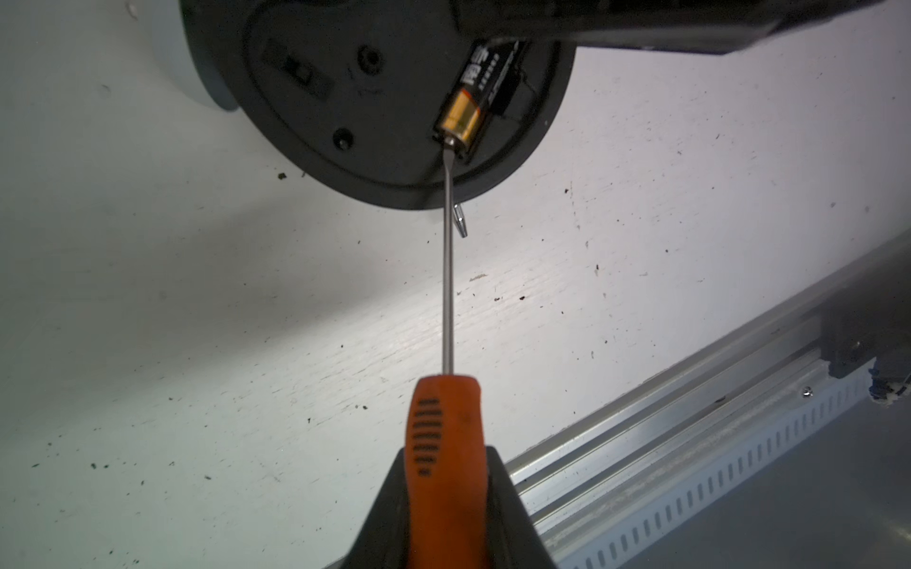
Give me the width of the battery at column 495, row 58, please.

1.3 cm

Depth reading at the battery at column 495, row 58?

10.4 cm

